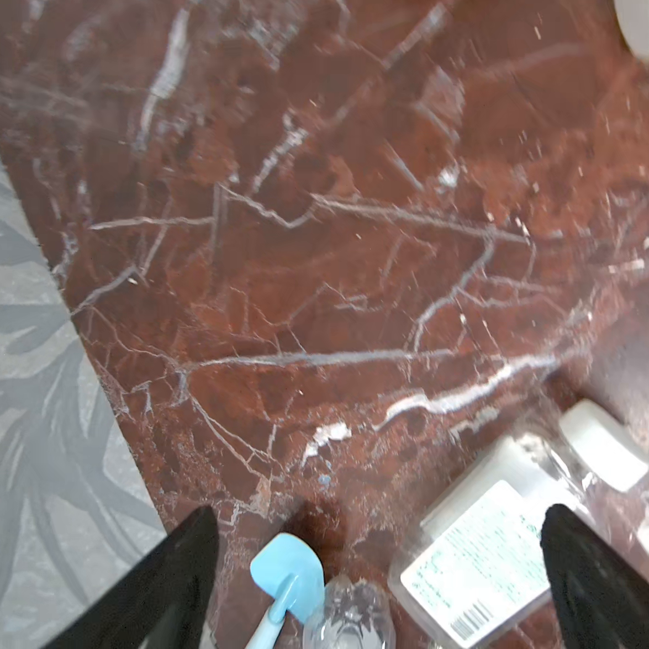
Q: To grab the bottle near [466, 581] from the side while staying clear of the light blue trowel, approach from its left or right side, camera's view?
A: Right
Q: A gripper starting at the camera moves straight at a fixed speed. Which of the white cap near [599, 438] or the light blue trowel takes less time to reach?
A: The white cap
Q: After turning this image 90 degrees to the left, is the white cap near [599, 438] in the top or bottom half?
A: Top
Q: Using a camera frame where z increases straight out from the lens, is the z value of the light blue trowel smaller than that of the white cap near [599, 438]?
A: No
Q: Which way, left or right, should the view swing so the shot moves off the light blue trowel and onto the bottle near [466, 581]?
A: Right
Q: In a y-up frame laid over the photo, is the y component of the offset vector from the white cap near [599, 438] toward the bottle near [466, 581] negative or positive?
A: Negative
